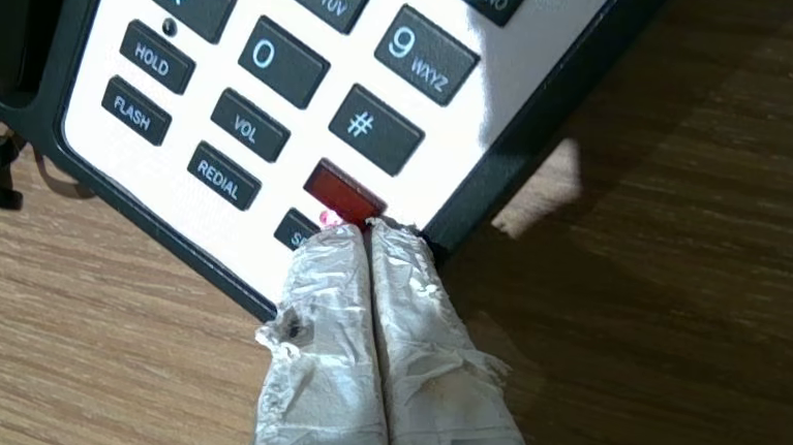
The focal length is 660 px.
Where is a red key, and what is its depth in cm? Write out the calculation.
Pixel: (344, 193)
Edges: (313, 172), (372, 217)
Span in the image = √((372 − 313)² + (217 − 172)²) = 74 px
True span ≈ 1.3 cm
Distance from the camera = focal length × true span / span in the image = 660 × 1.3 / 74 = 11.6 cm
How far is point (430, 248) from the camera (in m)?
0.118
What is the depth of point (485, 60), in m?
0.101
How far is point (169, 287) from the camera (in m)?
0.175
